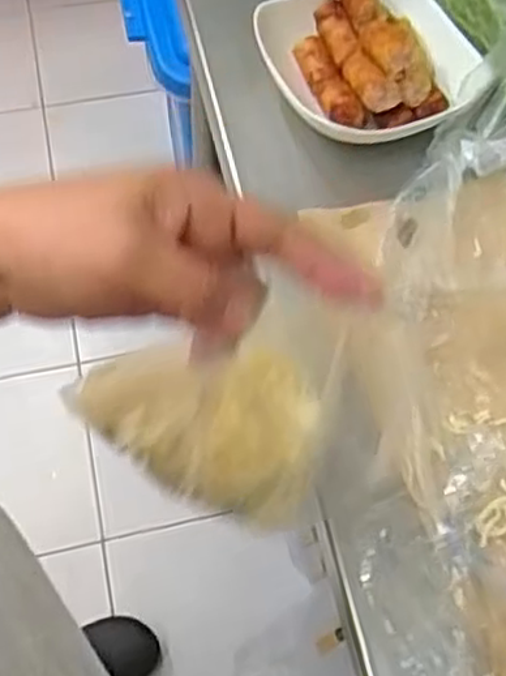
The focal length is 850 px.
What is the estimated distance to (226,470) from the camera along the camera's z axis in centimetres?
41.4

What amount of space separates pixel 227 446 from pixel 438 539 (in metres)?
0.136

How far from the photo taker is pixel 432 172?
0.572m

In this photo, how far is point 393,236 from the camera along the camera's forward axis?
558mm

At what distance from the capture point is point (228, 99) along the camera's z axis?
0.944 meters

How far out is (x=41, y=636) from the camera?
0.224 m

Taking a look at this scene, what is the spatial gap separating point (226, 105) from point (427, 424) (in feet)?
1.816

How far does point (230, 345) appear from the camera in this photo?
0.345 m

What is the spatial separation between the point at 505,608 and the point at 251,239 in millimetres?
256

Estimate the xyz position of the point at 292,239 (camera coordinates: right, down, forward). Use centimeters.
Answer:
(1.6, -4.0, 33.9)

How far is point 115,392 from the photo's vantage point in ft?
1.498

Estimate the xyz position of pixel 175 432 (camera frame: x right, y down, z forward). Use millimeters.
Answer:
(-37, 44, 420)

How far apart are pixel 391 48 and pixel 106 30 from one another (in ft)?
4.491

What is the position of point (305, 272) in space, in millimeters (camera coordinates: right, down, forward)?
(22, -27, 345)

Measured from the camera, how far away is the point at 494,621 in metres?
0.463

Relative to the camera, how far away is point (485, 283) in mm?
553

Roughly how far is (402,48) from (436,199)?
10.5cm
